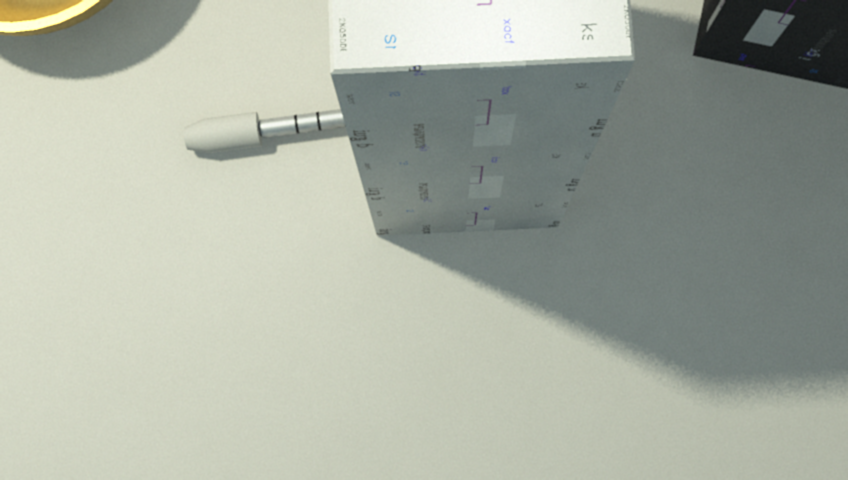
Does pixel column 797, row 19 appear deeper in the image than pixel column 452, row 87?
Yep
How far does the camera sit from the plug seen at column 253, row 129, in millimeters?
Around 398 mm
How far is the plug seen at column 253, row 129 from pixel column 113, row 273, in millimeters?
Around 68 mm
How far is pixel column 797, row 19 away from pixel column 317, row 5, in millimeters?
Around 162 mm
